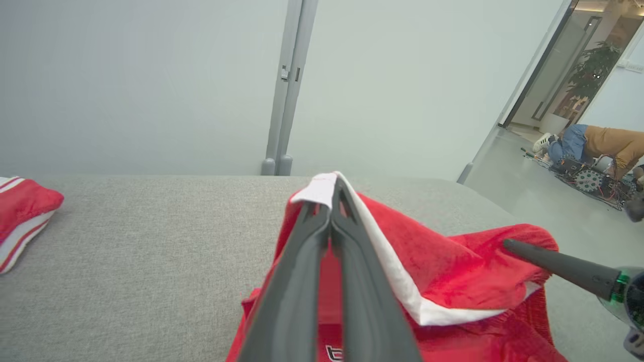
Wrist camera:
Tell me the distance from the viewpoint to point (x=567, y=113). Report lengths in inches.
124.5
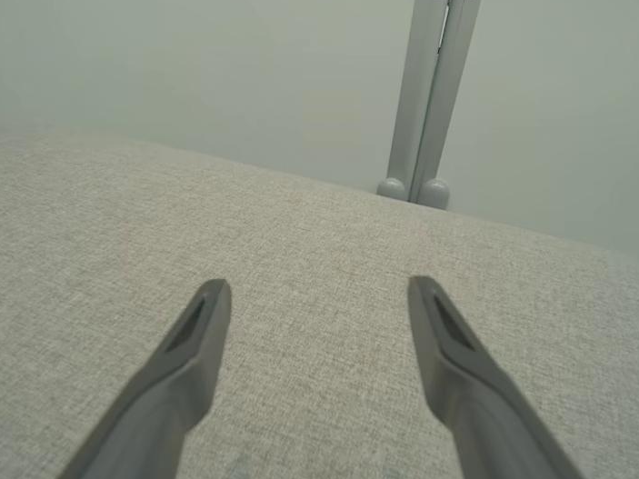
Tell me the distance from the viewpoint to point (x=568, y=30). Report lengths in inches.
18.7
